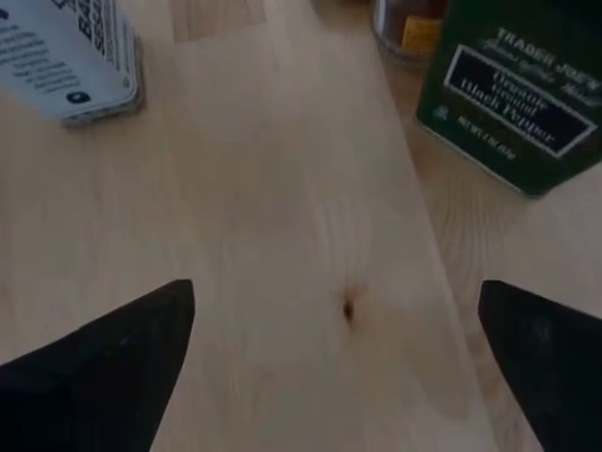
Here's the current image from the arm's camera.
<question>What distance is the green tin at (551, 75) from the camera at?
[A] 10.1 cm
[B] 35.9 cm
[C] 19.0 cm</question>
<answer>A</answer>
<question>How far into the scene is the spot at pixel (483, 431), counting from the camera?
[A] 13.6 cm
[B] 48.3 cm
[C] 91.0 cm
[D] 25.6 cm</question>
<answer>A</answer>
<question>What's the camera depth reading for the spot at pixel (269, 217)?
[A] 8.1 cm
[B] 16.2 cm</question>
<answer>B</answer>
